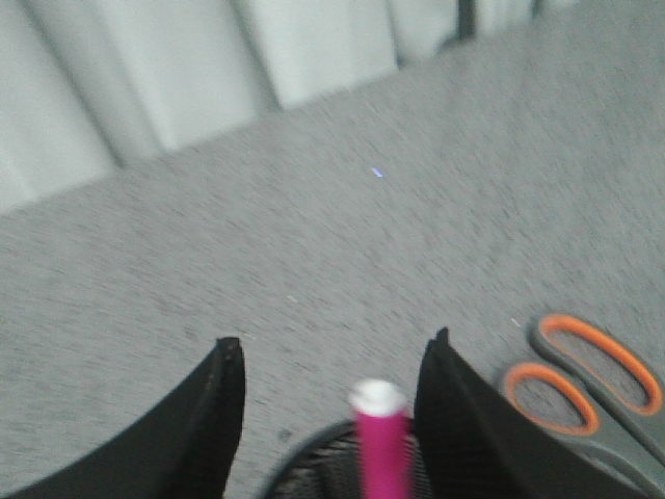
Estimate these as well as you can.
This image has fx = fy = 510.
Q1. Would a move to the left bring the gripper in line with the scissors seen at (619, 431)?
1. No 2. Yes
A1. 1.

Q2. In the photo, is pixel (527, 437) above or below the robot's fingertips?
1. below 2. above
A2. 1.

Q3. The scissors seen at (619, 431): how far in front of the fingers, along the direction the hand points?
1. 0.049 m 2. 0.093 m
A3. 2.

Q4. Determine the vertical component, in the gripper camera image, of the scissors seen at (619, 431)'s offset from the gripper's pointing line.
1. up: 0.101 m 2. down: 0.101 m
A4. 2.

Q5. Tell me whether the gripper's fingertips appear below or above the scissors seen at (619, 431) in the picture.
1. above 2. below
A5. 1.

